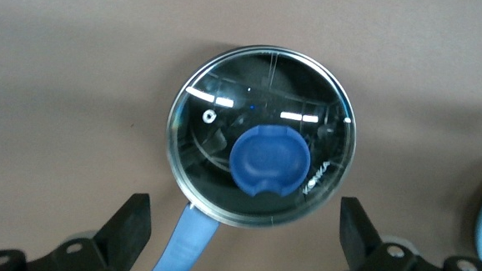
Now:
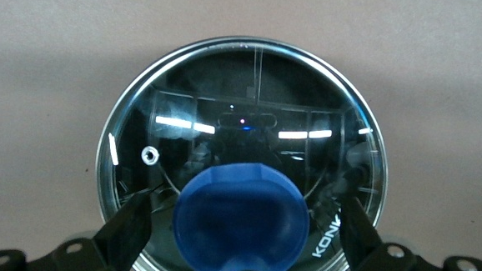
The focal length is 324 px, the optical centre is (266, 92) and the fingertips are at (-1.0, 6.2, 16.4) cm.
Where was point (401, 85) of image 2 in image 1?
[370, 89]
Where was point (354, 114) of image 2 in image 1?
[339, 107]
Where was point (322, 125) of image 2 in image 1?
[312, 112]
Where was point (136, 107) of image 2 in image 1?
[200, 84]
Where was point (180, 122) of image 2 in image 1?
[223, 98]
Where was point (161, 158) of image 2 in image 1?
[216, 119]
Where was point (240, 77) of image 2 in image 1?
[259, 71]
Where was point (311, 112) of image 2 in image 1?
[306, 102]
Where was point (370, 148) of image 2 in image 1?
[346, 130]
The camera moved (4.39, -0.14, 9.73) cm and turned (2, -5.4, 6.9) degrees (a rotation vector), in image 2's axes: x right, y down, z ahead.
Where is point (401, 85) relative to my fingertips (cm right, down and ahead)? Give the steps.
Match in image 1: (370, 89)
Lens distortion: small
With the camera's turn undone = (370, 89) rotated by (-2, 5.4, -6.9) degrees = (404, 86)
Disparity in x = 404 - 401 = 3 px, too small to triangulate
Depth ≈ 27.2 cm
Right of the camera = (x - centre x) · depth / focal length = (401 - 266) · 27.2 / 324 = 11.3 cm
Down from the camera = (y - centre y) · depth / focal length = (85 - 92) · 27.2 / 324 = -0.6 cm
From the fingertips = (right, down, depth) - fingertips = (11.3, -0.6, 27.2) - (-1.0, 6.2, 16.4) = (12.3, -6.8, 10.8) cm
Would closing now pinch that exact spot? no
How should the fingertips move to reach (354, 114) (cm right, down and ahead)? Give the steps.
Match in image 1: (339, 107)
Lens distortion: small
With the camera's turn undone = (339, 107) rotated by (-2, 5.4, -6.9) degrees = (374, 108)
Disparity in x = 374 - 354 = 20 px
Pixels from centre = 374 - 266 = 108 px
Depth = (focal length · move right - pixels from centre · move ahead) / disparity = (324 · 4.39 - 108 · 9.73) / 20 = (1422.36 - 1050.84) / 20 = 371.52 / 20 = 18.6 cm
Right of the camera = (x - centre x) · depth / focal length = (354 - 266) · 18.6 / 324 = 5.1 cm
Down from the camera = (y - centre y) · depth / focal length = (114 - 92) · 18.6 / 324 = 1.3 cm
From the fingertips = (right, down, depth) - fingertips = (5.1, 1.3, 18.6) - (-1.0, 6.2, 16.4) = (6.1, -4.9, 2.2) cm
Would closing now pinch that exact spot? no
